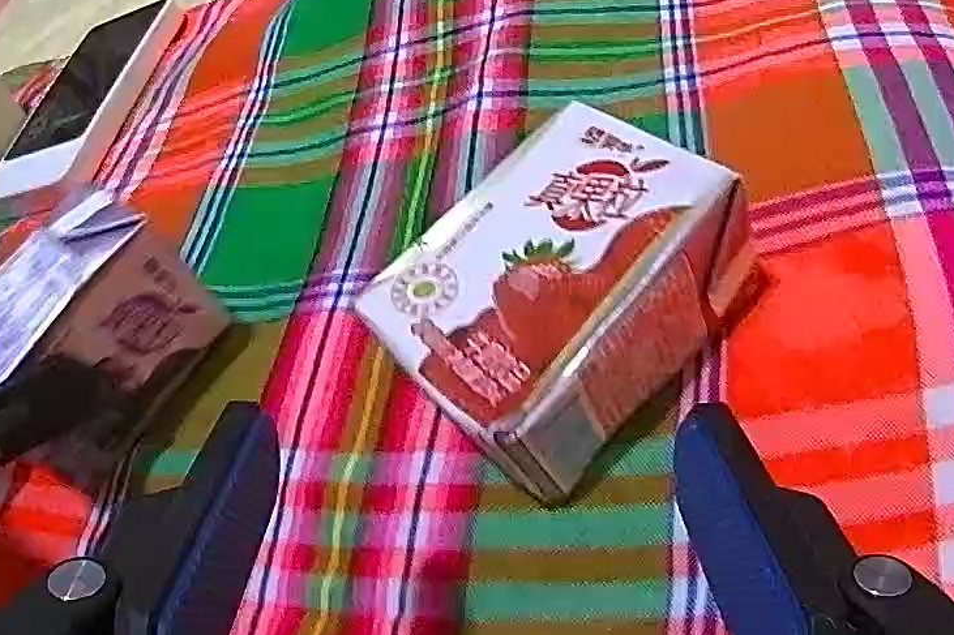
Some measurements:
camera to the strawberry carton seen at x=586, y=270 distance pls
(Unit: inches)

roughly 6.1 in

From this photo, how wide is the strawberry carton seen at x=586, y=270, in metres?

roughly 0.071 m

